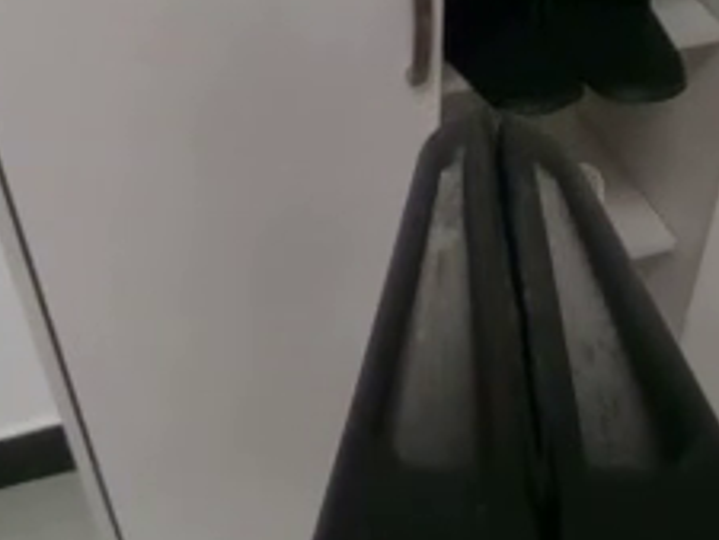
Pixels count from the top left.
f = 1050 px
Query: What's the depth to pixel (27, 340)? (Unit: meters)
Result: 1.150 meters
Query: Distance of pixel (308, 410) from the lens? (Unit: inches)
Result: 33.9 inches
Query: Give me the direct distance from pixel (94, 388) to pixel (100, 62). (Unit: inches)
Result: 10.6 inches
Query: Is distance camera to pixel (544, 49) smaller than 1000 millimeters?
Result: yep
